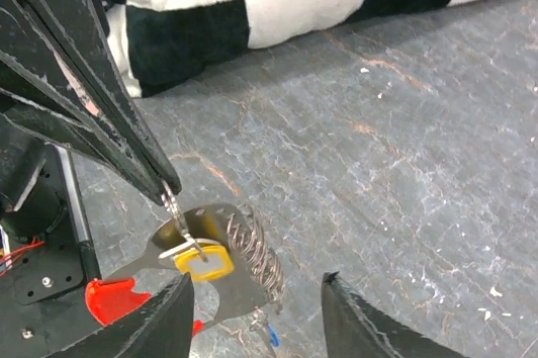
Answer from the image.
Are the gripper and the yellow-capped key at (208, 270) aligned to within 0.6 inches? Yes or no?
no
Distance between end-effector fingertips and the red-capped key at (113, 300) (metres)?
My estimate: 0.081 metres.
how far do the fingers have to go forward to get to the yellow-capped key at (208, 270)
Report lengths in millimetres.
23 millimetres from the fingertips.
